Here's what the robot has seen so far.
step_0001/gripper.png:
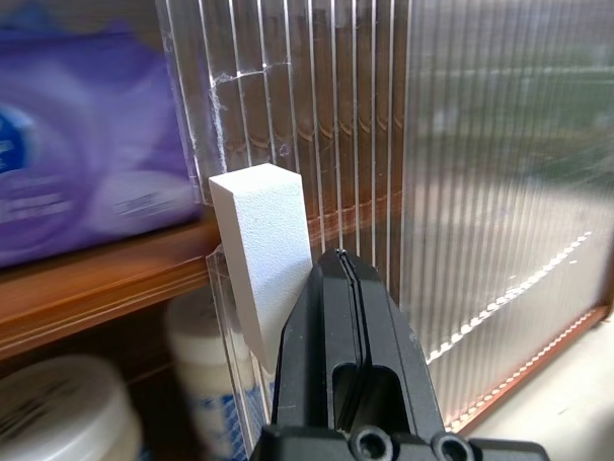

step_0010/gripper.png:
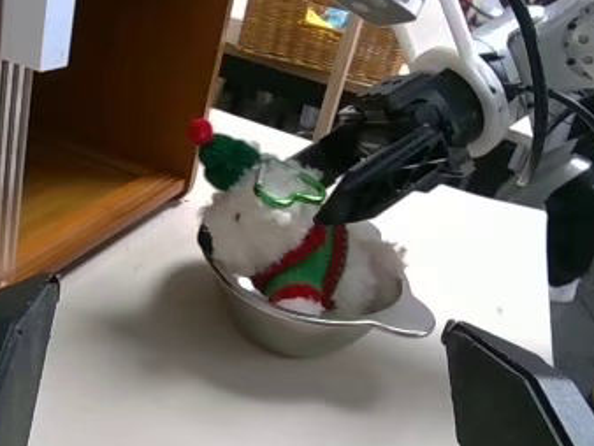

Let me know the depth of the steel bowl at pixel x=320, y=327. Looks like 35.6 cm.
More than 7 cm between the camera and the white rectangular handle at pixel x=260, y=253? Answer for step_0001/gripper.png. Yes.
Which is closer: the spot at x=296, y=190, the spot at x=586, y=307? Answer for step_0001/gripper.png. The spot at x=296, y=190.
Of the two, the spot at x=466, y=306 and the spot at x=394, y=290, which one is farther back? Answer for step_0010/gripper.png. My answer is the spot at x=466, y=306.
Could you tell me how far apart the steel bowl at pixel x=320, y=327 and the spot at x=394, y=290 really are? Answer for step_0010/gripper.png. It comes to 6.3 cm.
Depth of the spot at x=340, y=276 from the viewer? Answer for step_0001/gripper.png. Close to 8.3 cm.
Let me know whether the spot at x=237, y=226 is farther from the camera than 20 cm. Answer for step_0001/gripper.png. No.
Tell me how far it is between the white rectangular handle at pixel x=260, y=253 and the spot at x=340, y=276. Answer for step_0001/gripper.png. roughly 2.0 cm
